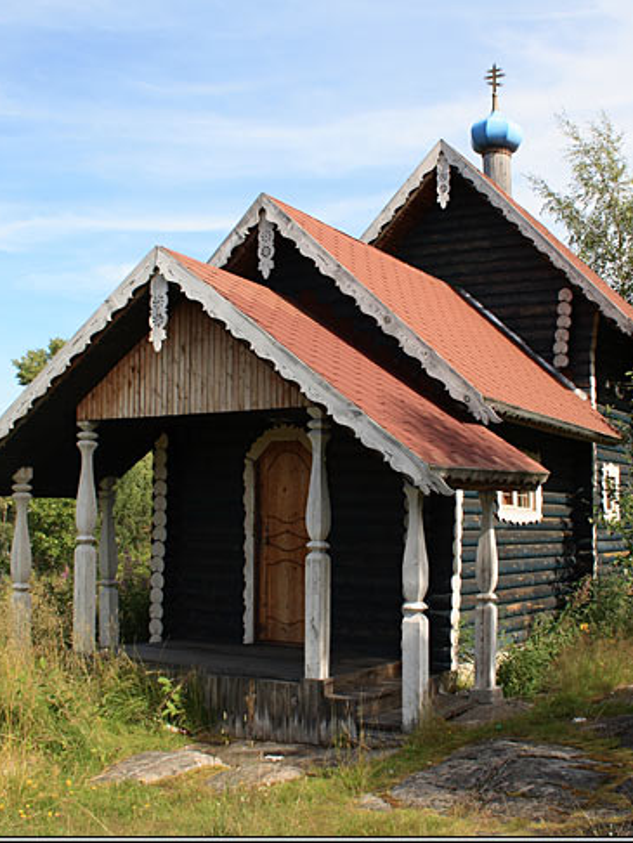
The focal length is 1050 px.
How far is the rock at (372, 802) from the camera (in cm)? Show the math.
Edge pixels: (357, 798), (392, 807)
Actual span ≈ 26.6 cm
Apparent span = √((392 - 357)² + (807 - 798)²) = 36 px
Distance from the camera = focal length · actual span / apparent span = 1050 · 26.6 / 36 = 775.8 cm
